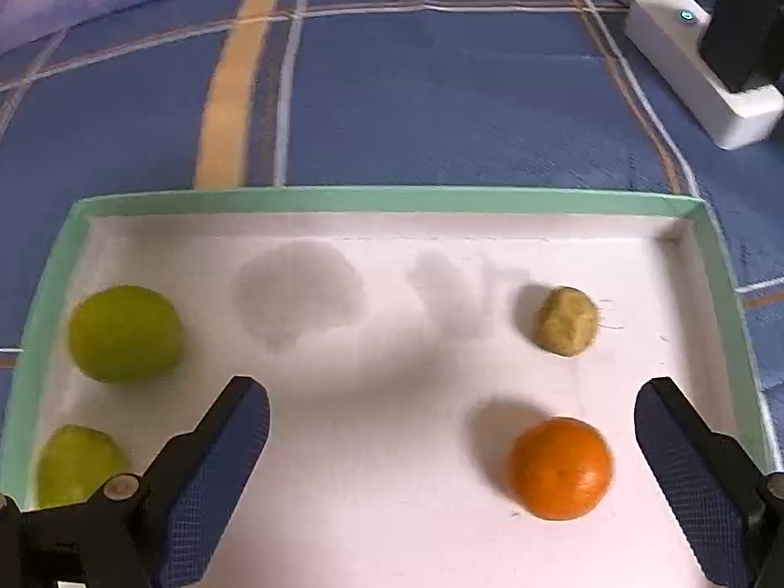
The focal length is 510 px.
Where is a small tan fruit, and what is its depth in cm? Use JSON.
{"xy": [567, 319], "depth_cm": 17.7}
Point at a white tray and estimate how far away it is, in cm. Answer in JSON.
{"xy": [383, 198], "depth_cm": 19.9}
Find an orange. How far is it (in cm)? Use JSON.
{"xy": [561, 467], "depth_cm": 14.1}
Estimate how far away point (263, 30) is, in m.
0.287
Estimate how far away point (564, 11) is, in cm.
30.9
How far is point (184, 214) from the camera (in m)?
0.202
